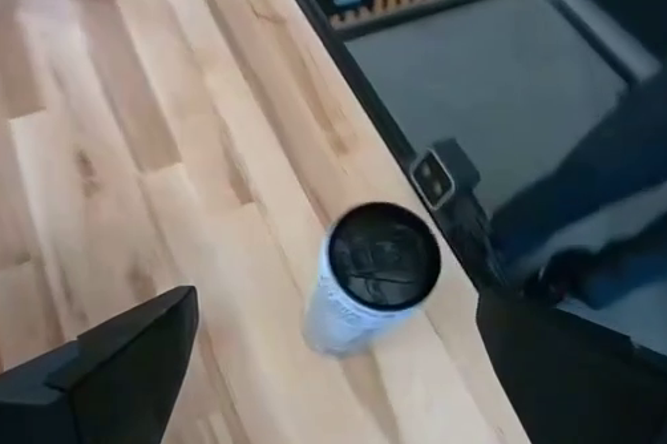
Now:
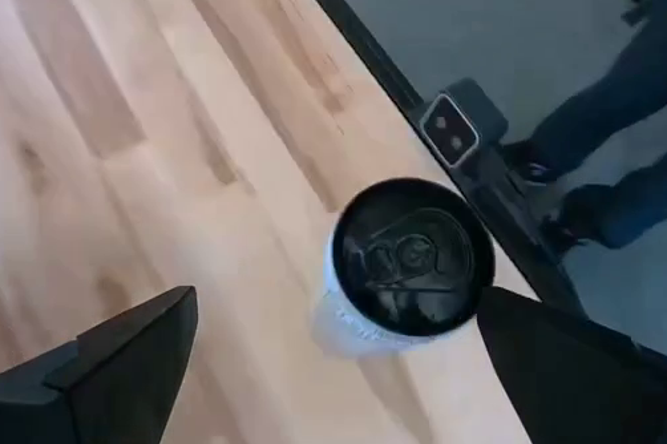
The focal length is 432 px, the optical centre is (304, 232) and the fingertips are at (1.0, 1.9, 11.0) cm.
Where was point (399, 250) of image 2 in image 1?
[374, 252]
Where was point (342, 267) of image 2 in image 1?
[333, 260]
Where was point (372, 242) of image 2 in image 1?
[356, 245]
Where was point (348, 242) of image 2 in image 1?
[338, 243]
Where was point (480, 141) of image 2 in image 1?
[455, 187]
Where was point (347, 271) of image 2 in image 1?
[336, 263]
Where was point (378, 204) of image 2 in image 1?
[363, 218]
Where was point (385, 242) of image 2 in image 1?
[365, 245]
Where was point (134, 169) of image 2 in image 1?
[170, 184]
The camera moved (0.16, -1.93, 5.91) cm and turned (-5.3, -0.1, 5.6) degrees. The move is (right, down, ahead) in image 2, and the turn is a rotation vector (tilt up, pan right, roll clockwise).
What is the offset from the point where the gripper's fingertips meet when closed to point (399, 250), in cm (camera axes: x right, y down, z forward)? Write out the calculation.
Match in image 1: (374, 252)
Lens distortion: small
Without the rotation = (374, 252) rotated by (5.3, 0.1, -5.6) degrees = (374, 205)
Parallax in y = 205 - 250 = -45 px
Pixels from centre = 205 - 232 = -27 px
Depth = (focal length * move down - pixels from centre * move ahead) / parallax = (432 * (-1.93) - (-27) * 5.91) / (-45) = (-833.76 - (-159.57)) / (-45) = -674.19 / (-45) = 15.0 cm
Right of the camera = (x - centre x) * depth / focal length = (399 - 304) * 15.0 / 432 = 3.3 cm
Down from the camera = (y - centre y) * depth / focal length = (250 - 232) * 15.0 / 432 = 0.6 cm
Offset = (right, down, depth) - fingertips = (3.3, 0.6, 15.0) - (1.0, 1.9, 11.0) = (2.3, -1.3, 4.0) cm
Between the fingers? no
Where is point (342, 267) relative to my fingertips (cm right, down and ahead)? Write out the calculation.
Match in image 1: (333, 260)
Lens distortion: small
Without the rotation = (333, 260) rotated by (5.3, 0.1, -5.6) degrees = (334, 217)
Parallax in y = 217 - 267 = -50 px
Pixels from centre = 217 - 232 = -15 px
Depth = (focal length * move down - pixels from centre * move ahead) / parallax = (432 * (-1.93) - (-15) * 5.91) / (-50) = (-833.76 - (-88.65)) / (-50) = -745.11 / (-50) = 14.9 cm
Right of the camera = (x - centre x) * depth / focal length = (342 - 304) * 14.9 / 432 = 1.3 cm
Down from the camera = (y - centre y) * depth / focal length = (267 - 232) * 14.9 / 432 = 1.2 cm
Offset = (right, down, depth) - fingertips = (1.3, 1.2, 14.9) - (1.0, 1.9, 11.0) = (0.3, -0.7, 3.9) cm
Between the fingers? no
